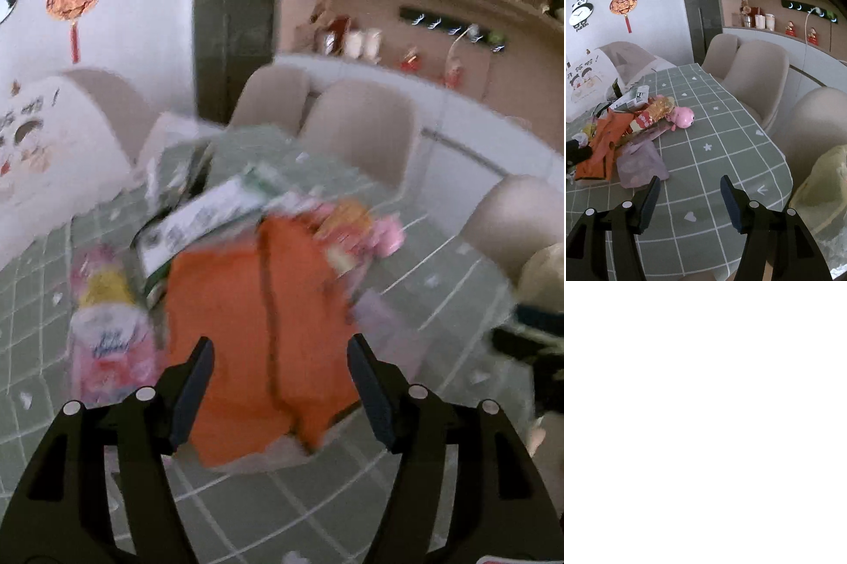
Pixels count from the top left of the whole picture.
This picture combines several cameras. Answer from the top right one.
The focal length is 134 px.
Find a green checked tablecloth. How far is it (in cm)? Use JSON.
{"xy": [711, 151], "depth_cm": 20.7}
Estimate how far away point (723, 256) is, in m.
0.11
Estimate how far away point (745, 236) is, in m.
0.12
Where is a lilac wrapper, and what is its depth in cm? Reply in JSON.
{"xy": [640, 166], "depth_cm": 19.1}
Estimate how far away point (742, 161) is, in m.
0.19
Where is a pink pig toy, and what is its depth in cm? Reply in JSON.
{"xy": [683, 117], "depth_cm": 22.4}
